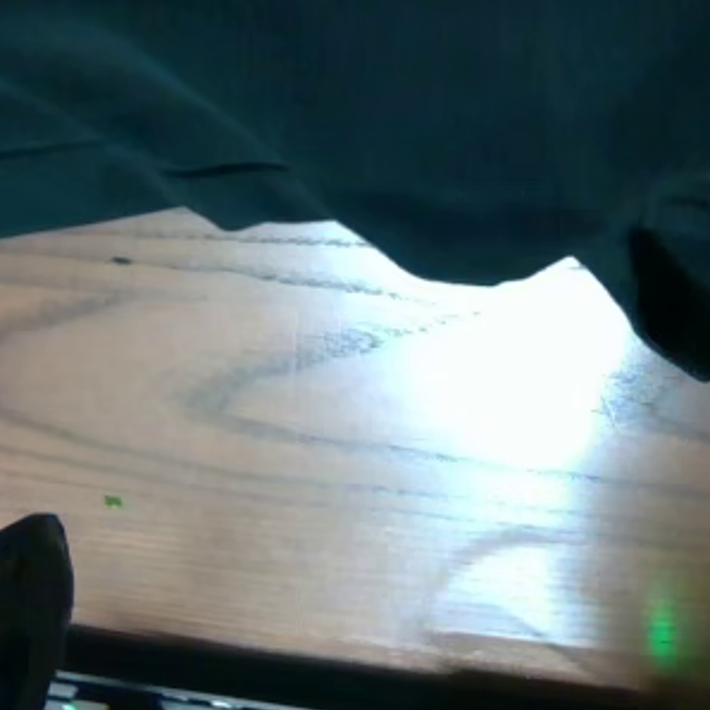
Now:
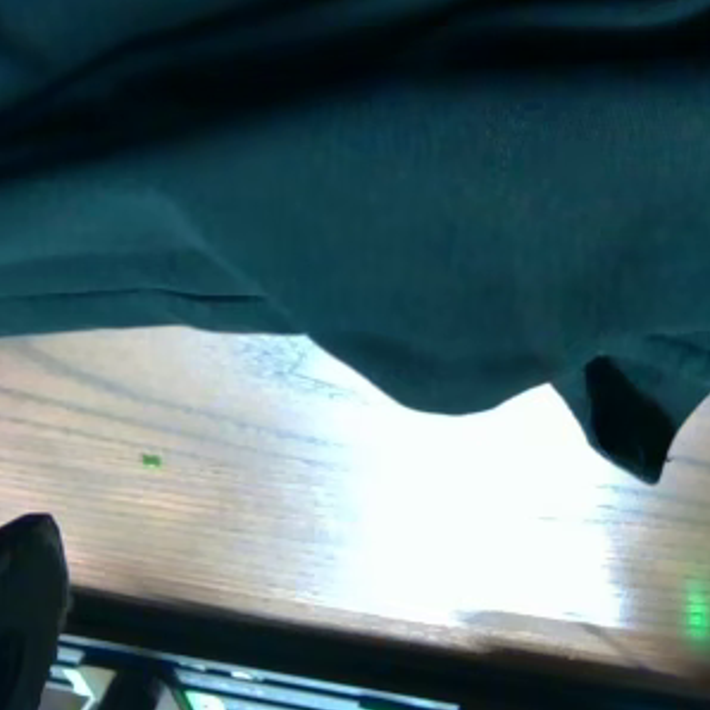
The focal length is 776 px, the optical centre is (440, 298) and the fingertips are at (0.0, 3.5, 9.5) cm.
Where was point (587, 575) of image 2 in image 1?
[541, 593]
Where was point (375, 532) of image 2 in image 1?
[325, 561]
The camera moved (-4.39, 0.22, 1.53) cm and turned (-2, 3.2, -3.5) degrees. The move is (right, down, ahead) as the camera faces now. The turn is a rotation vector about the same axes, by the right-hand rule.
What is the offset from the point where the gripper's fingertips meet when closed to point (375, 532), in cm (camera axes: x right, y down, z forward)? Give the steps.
Match in image 1: (325, 561)
Lens distortion: small
With the camera's turn undone = (325, 561) rotated by (2, -3.2, 3.5) degrees = (267, 525)
Parallax in x = 267 - 375 = -108 px
Pixels from centre = 267 - 440 = -173 px
Depth = (focal length * move right - pixels from centre * move ahead) / parallax = (776 * (-4.39) - (-173) * 1.53) / (-108) = (-3406.64 - (-264.69)) / (-108) = -3141.95 / (-108) = 29.1 cm
Right of the camera = (x - centre x) * depth / focal length = (375 - 440) * 29.1 / 776 = -2.4 cm
Down from the camera = (y - centre y) * depth / focal length = (532 - 298) * 29.1 / 776 = 8.8 cm
Offset = (right, down, depth) - fingertips = (-2.4, 8.8, 29.1) - (0.0, 3.5, 9.5) = (-2.4, 5.3, 19.6) cm
Between the fingers? no
